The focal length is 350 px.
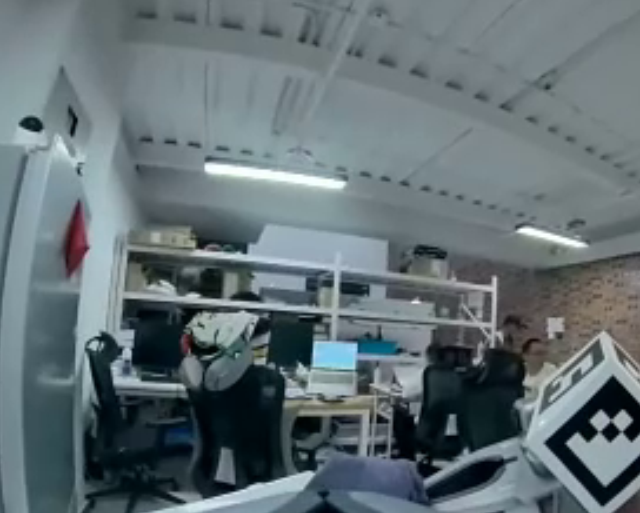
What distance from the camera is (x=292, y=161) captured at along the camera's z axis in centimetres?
362.4

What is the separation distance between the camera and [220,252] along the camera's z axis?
317.3 centimetres

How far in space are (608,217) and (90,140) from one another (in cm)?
527.2

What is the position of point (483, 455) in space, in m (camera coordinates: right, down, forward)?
(0.127, 0.148, 0.230)

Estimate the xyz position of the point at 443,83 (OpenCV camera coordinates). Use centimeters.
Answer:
(83.9, -121.5, 234.7)

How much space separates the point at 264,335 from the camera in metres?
1.492

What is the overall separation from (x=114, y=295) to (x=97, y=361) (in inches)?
47.93

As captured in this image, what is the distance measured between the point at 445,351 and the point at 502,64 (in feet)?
6.694

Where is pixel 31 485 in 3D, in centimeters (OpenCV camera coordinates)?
(-53.2, 39.3, 45.2)

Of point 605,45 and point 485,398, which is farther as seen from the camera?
point 605,45

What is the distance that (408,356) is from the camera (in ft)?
11.396

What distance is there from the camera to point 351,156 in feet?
11.560

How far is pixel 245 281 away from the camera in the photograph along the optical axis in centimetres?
354.4

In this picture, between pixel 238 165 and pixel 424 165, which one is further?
pixel 424 165

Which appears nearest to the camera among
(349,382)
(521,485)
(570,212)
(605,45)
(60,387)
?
(521,485)

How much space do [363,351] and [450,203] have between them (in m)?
2.062

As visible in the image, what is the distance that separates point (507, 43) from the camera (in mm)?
1878

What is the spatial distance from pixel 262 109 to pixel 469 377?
8.095ft

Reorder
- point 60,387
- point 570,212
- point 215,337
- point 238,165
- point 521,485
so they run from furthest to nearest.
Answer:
point 570,212, point 238,165, point 215,337, point 60,387, point 521,485

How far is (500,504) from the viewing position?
166mm

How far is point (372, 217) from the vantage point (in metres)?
4.109

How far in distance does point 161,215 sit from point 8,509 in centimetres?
381.6

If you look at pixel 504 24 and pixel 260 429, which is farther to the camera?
pixel 504 24
